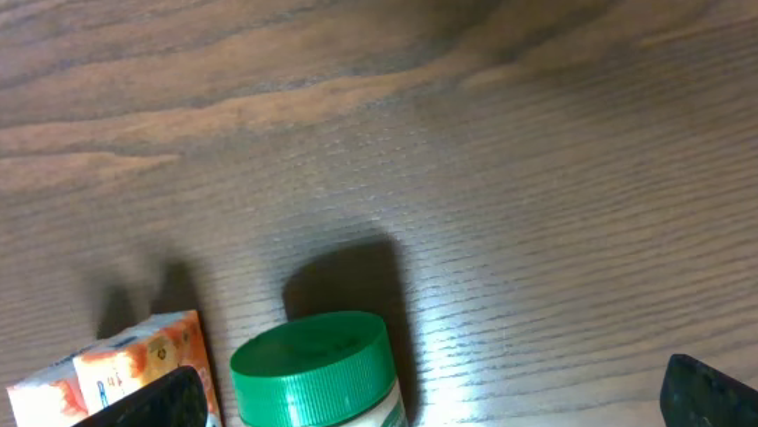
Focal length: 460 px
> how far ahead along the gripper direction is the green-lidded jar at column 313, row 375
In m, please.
0.052 m from the fingertips.
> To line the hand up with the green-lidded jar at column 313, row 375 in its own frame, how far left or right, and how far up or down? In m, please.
It's 0.039 m to the left and 0.039 m down in the gripper's frame.
